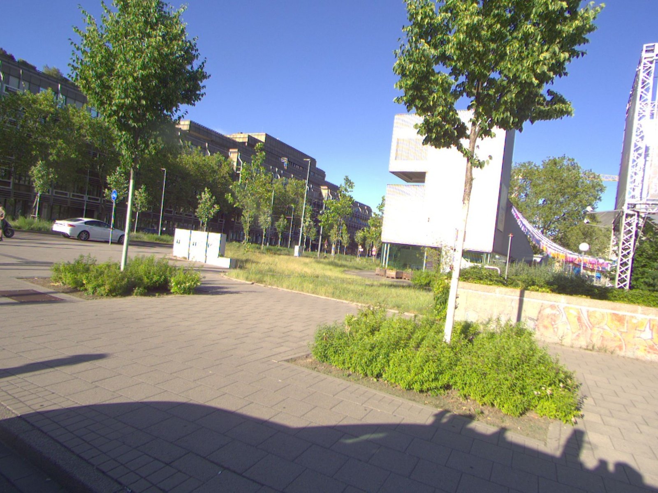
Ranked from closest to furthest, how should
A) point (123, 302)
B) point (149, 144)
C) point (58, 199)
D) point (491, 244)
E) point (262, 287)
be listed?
point (123, 302) → point (149, 144) → point (262, 287) → point (491, 244) → point (58, 199)

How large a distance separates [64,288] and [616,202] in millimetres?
19581

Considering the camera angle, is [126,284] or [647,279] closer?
[126,284]

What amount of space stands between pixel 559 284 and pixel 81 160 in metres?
63.4

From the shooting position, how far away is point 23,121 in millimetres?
52004

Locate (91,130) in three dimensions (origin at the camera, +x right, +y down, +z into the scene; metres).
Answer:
(-30.80, -14.59, 54.49)

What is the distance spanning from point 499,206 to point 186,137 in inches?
1085

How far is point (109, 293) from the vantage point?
7.68 meters

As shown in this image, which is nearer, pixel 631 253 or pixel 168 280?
pixel 168 280

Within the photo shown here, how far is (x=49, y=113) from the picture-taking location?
51.3 m

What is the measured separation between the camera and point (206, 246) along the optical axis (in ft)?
63.8

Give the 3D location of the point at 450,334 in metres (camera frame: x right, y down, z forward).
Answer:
(1.57, 1.10, 5.17)

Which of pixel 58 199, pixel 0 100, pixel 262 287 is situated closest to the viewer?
pixel 262 287

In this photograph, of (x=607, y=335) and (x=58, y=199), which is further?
(x=58, y=199)

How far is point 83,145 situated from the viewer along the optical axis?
182ft

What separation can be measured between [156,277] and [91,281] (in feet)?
3.87

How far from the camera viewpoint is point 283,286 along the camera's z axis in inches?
457

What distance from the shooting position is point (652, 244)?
45.2 ft

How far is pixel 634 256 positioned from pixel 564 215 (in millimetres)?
64927

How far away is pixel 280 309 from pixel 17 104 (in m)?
56.7

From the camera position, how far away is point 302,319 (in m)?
7.45

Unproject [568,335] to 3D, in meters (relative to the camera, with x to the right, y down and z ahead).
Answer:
(4.65, 1.65, 7.65)

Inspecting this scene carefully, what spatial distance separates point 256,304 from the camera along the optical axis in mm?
8432
